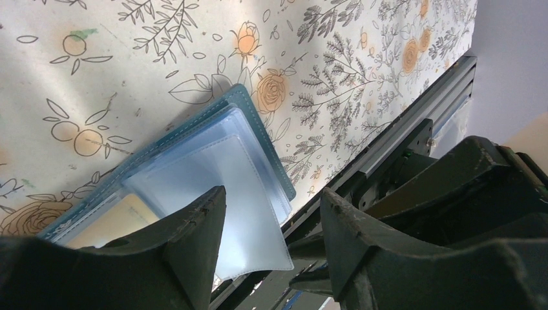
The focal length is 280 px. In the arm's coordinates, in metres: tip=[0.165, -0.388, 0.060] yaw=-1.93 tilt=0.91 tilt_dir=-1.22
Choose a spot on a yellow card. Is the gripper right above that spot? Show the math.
Yellow card: pixel (120, 219)
Where the gripper would land: (245, 180)
Offset right in the picture ≈ -0.066 m
Offset up in the picture ≈ -0.007 m
Picture right, in the arm's axes = (cos(yaw), sin(yaw)) = (cos(-1.93), sin(-1.93)) = (-0.352, -0.936)
Picture up, in the arm's axes = (-sin(yaw), cos(yaw)) = (0.936, -0.352)
Move = offset right × picture right + offset up × picture up = -0.066 × (-0.352, -0.936) + (-0.007) × (0.936, -0.352) = (0.017, 0.064) m
Target = tip + move = (0.165, -0.388) + (0.017, 0.064) = (0.182, -0.324) m
Length of the move = √(0.017² + 0.064²) = 0.066 m
Lined up (within 0.02 m)? 0.066 ≥ 0.02, so no
